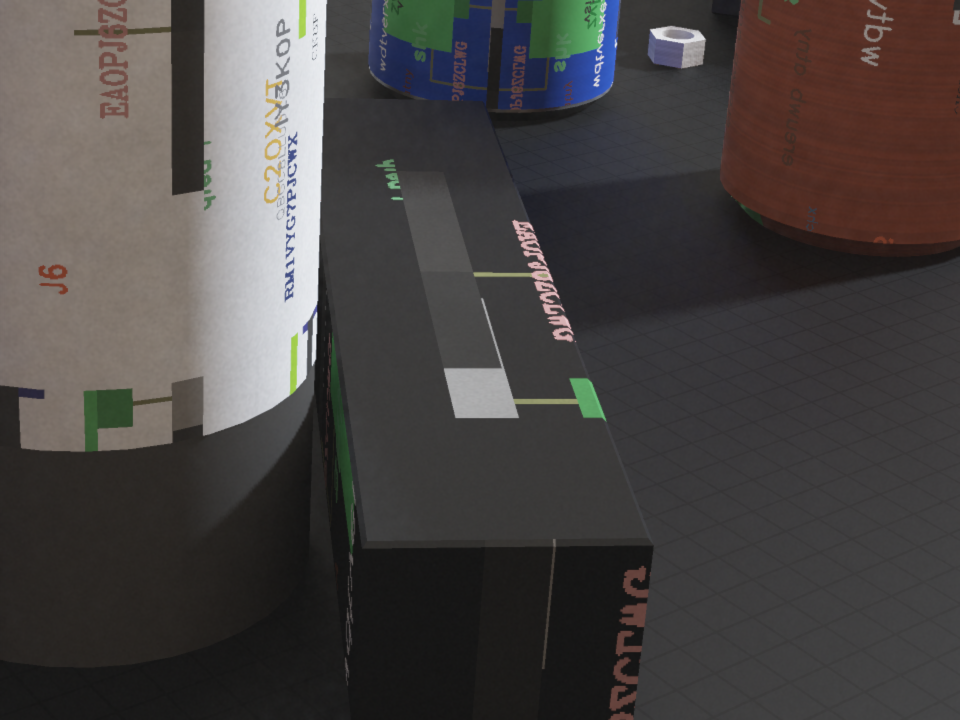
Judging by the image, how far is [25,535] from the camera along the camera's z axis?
0.312 m

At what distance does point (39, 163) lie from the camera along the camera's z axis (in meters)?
0.285

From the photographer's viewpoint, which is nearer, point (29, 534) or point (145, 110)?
point (145, 110)

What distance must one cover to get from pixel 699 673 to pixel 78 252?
12.4 centimetres

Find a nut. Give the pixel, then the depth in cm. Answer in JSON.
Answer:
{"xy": [676, 47], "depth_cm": 62.9}

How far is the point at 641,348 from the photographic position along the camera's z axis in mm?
445

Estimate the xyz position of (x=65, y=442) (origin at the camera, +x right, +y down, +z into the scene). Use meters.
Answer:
(-0.063, 0.013, 0.305)

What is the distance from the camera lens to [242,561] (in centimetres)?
32.9

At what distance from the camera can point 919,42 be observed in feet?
1.547

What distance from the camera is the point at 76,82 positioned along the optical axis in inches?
11.01

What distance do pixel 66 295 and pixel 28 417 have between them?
22mm

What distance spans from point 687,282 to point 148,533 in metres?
0.199

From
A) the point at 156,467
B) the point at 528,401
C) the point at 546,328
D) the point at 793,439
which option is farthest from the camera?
the point at 793,439

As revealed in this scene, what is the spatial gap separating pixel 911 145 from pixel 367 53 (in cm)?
20.5

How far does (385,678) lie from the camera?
30.4cm

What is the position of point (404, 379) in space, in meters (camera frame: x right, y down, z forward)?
(-0.013, 0.003, 0.342)

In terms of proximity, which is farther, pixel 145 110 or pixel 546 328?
pixel 546 328

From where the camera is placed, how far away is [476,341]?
1.172 ft
